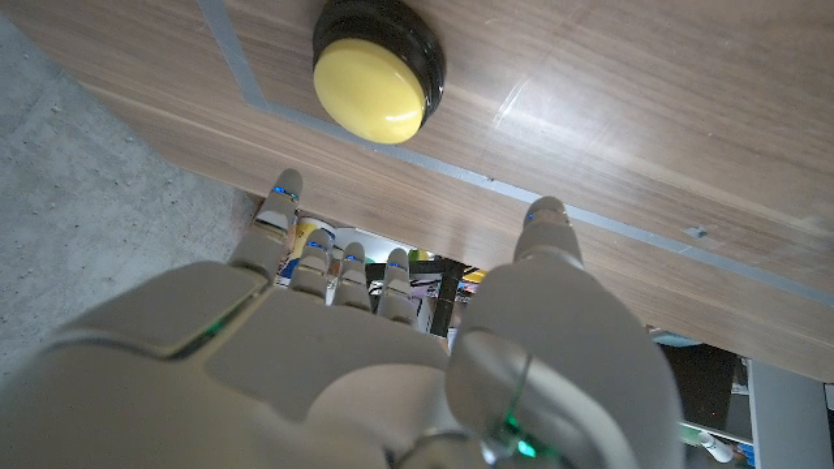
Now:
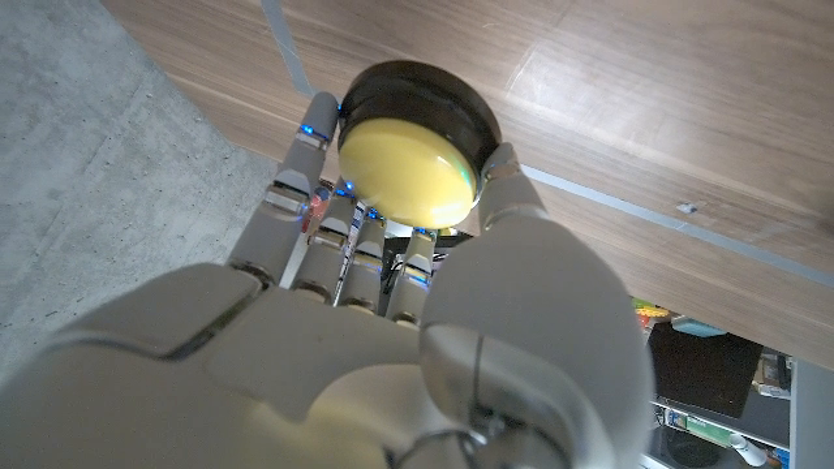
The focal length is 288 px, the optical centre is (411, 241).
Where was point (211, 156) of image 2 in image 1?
[149, 182]
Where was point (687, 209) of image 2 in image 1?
[695, 232]
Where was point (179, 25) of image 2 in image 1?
[86, 20]
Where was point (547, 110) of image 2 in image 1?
[555, 126]
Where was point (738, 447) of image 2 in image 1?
[707, 445]
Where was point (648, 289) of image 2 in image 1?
[635, 308]
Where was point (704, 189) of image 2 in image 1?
[718, 212]
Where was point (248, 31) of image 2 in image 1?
[179, 29]
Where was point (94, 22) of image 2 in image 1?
out of view
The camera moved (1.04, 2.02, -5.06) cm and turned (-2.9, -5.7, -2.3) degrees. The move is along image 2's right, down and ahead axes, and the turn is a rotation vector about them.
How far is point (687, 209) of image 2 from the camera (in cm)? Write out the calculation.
Same point in image 1: (695, 232)
Lens distortion: small
Corrected for the turn = (695, 232) rotated by (2.9, 5.7, 2.3) degrees = (759, 229)
Parallax in x = 759 - 687 = 72 px
Pixels from centre = 759 - 411 = 348 px
Depth = (focal length × move right - pixels from centre × move ahead) / parallax = (288 × 1.04 - 348 × (-5.06)) / 72 = (299.52 - (-1760.88)) / 72 = 2060.4 / 72 = 28.6 cm
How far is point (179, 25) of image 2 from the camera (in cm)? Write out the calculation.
Same point in image 1: (86, 20)
Lens distortion: small, but non-square pixels can throw off triangulation
Estimated depth ≈ 29.8 cm
